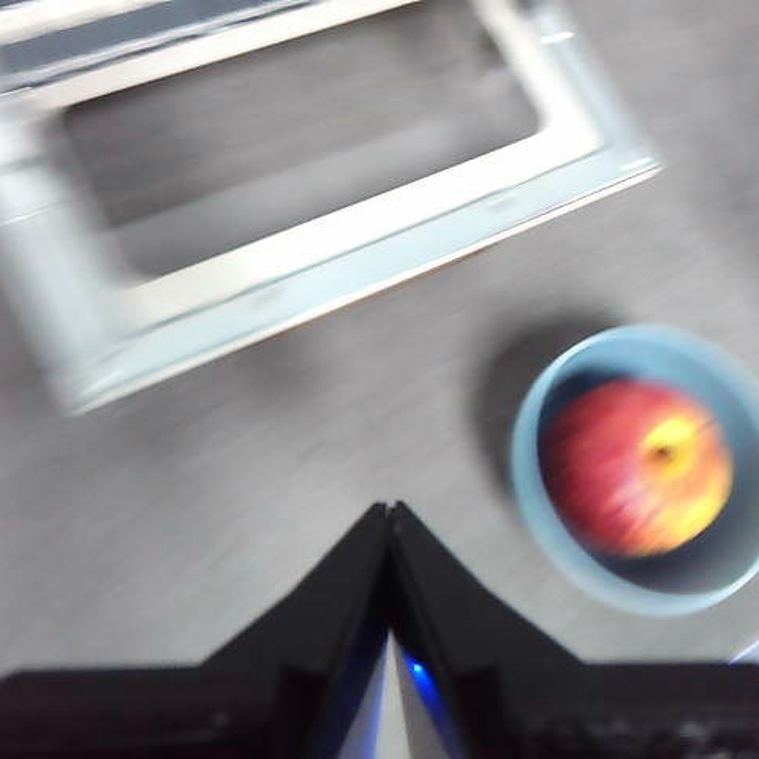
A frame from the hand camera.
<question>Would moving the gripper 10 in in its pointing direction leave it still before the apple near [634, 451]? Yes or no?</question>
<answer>No</answer>
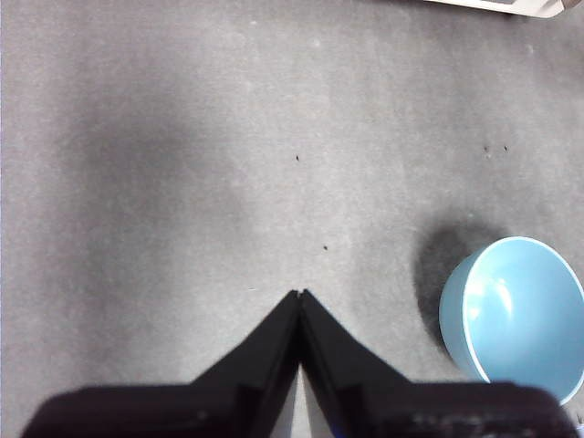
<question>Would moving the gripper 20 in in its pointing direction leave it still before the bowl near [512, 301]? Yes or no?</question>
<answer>No</answer>
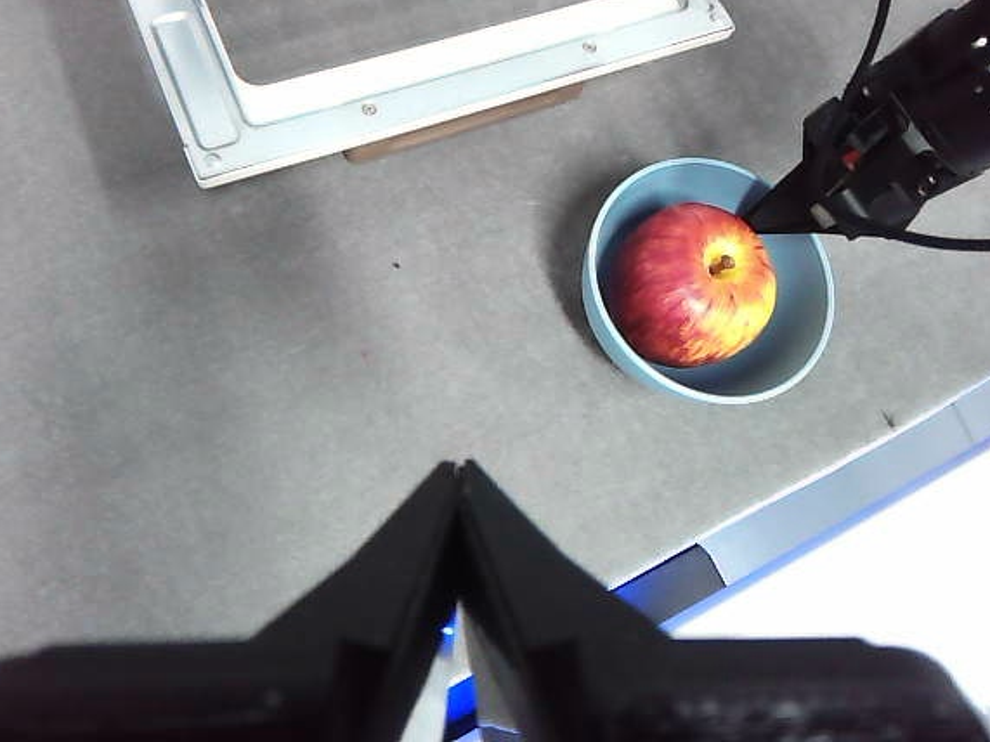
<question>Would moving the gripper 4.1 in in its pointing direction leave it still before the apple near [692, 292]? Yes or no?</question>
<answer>Yes</answer>
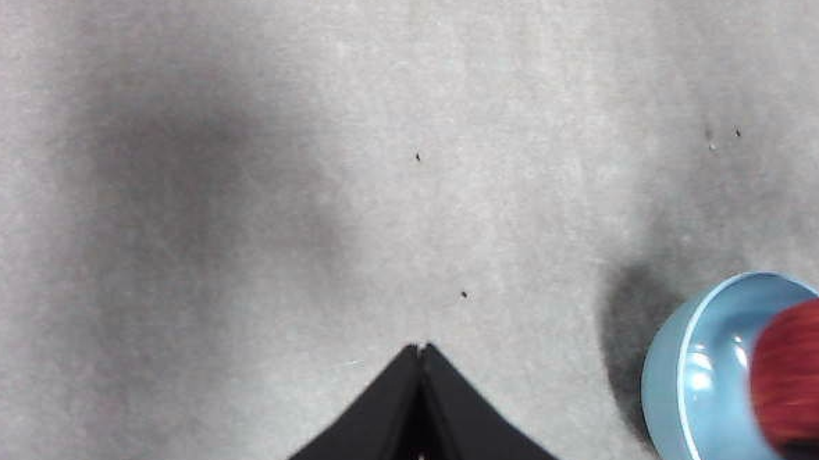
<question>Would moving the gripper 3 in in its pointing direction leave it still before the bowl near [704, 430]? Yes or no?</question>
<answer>Yes</answer>
